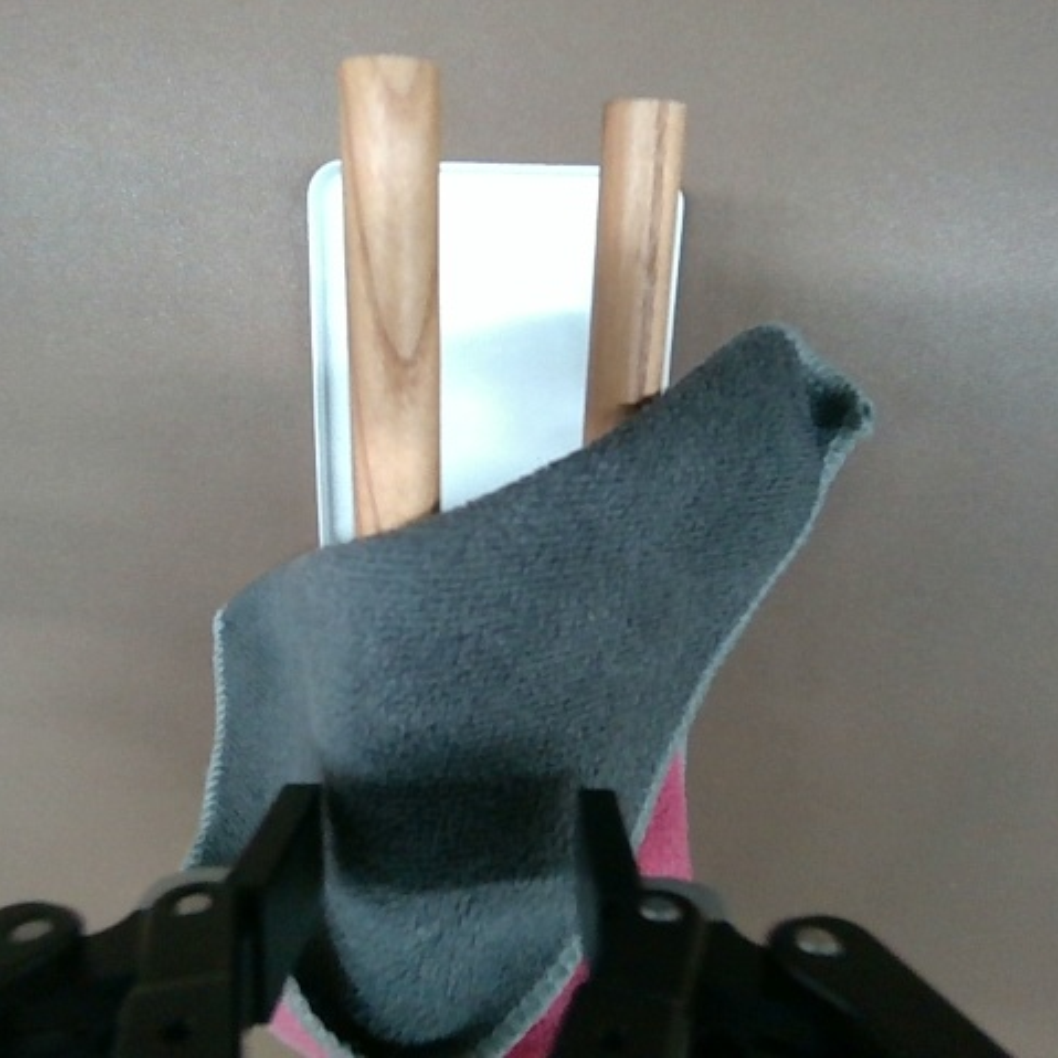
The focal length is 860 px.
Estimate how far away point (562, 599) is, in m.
0.149
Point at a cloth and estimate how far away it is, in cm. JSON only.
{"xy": [489, 659], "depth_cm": 14.6}
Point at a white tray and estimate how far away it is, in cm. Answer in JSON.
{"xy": [515, 219], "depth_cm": 24.8}
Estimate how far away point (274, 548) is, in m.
0.281
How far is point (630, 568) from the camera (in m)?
0.156
